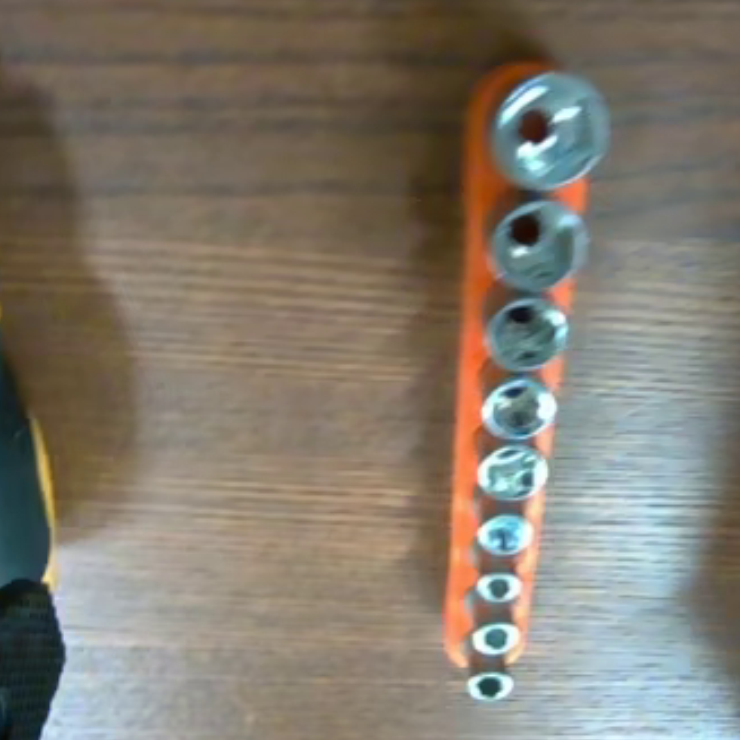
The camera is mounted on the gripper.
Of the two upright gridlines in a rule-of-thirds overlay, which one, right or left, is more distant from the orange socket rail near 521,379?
left
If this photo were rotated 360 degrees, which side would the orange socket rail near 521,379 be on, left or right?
right
